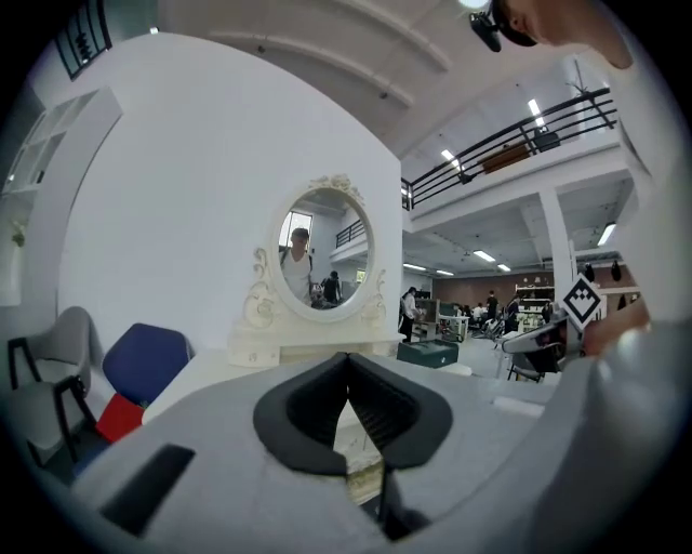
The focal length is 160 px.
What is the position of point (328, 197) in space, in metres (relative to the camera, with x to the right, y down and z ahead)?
(-0.087, -0.375, 0.757)

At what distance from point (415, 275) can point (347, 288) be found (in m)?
5.318

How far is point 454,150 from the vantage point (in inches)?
161.69

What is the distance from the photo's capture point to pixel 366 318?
0.785 meters

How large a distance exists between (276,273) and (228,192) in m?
0.400

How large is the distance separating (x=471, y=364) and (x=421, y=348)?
11.401ft

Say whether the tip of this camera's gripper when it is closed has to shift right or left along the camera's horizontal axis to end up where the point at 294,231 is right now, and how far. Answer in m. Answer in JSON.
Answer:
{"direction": "left", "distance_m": 0.229}

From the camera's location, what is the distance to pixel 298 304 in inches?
25.59

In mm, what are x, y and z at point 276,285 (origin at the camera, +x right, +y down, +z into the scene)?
(-274, 45, 612)

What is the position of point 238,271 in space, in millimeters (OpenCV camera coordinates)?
(-411, -10, 560)

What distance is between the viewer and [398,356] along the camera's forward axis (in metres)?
0.631

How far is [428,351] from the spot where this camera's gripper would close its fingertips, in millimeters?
601

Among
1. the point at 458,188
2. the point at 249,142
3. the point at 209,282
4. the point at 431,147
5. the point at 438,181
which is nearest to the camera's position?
the point at 209,282

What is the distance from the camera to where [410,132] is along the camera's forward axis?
11.720 feet

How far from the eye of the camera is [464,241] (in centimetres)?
385.2

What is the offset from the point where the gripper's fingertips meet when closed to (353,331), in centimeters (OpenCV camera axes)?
(2.6, 21.8, 62.8)

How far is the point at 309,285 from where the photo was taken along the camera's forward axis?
69.5 centimetres

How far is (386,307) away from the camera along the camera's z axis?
0.850 meters

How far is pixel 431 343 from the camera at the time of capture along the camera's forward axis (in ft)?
2.166

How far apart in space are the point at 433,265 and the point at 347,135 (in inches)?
213.99

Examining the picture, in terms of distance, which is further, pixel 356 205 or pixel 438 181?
pixel 438 181

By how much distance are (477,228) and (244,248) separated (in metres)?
4.331

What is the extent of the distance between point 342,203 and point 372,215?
0.575 feet

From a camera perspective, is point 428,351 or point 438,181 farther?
point 438,181

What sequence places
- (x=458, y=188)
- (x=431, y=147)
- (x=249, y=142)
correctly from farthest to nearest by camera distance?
(x=431, y=147)
(x=458, y=188)
(x=249, y=142)

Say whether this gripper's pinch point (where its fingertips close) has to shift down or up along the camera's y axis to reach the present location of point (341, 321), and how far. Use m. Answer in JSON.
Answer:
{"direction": "down", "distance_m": 0.166}

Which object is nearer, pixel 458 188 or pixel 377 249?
pixel 377 249
